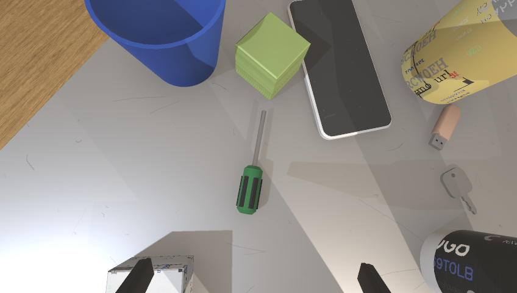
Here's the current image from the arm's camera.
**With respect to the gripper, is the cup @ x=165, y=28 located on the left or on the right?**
Left!

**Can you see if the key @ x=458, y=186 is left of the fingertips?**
No

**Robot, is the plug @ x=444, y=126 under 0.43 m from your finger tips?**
Yes

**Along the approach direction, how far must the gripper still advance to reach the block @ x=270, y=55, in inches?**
Approximately 4.9 in.

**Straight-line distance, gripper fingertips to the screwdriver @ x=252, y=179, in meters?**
Around 0.093 m, I'd say.

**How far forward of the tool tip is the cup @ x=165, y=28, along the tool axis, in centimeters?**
Estimated 17.4 cm.

